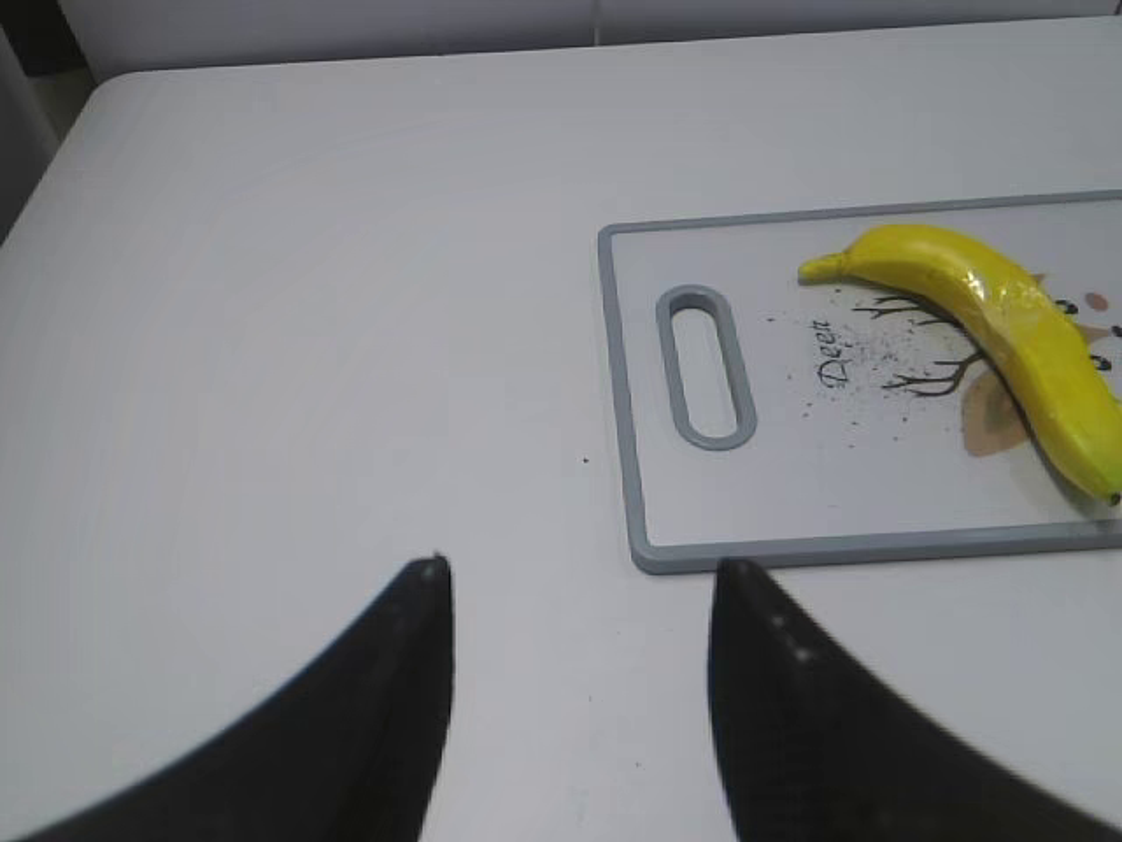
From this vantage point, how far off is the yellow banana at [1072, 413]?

~37.5 cm

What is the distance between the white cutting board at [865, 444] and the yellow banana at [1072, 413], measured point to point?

~8.5 cm

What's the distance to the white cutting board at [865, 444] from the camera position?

~40.5 cm

